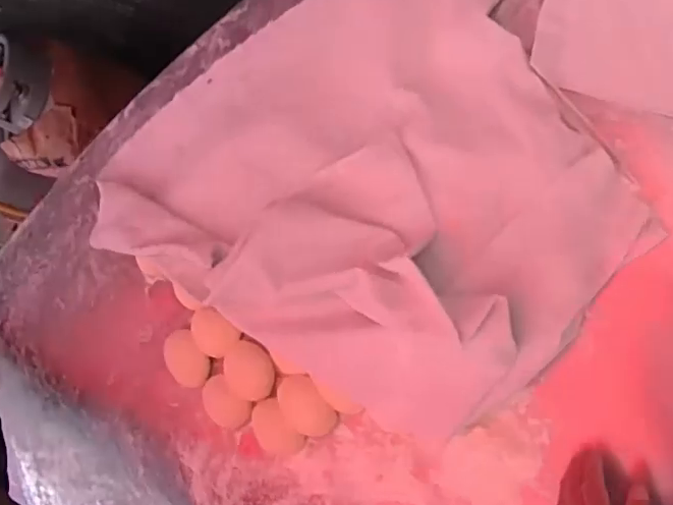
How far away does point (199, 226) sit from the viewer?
734 millimetres

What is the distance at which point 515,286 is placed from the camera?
0.561 meters

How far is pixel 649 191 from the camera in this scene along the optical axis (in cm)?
54.1

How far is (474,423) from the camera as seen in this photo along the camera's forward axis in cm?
58.8

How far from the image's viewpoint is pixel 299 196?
673 mm

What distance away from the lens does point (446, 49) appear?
62.5cm

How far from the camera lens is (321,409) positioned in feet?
2.259

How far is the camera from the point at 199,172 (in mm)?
759

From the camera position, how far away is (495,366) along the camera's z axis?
1.781 feet

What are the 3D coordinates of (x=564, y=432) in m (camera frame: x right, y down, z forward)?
(0.220, 0.190, 0.595)
